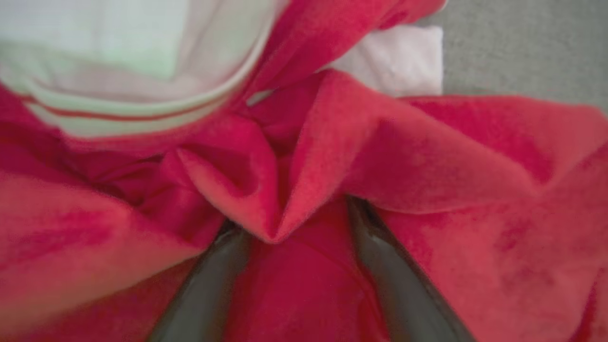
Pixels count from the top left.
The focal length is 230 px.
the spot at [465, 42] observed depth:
4.1 in
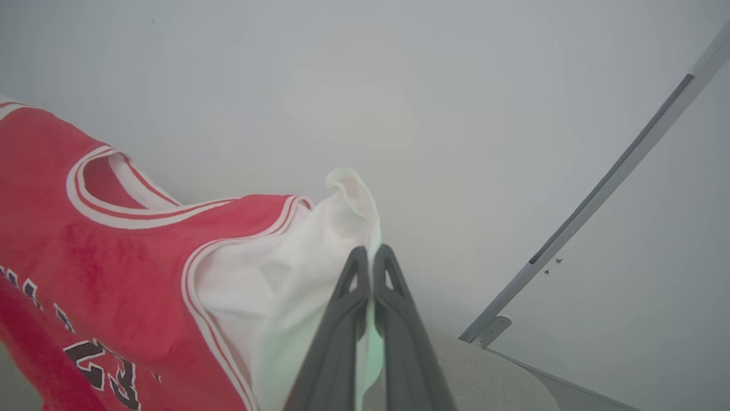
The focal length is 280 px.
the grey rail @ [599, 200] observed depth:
18.5 in
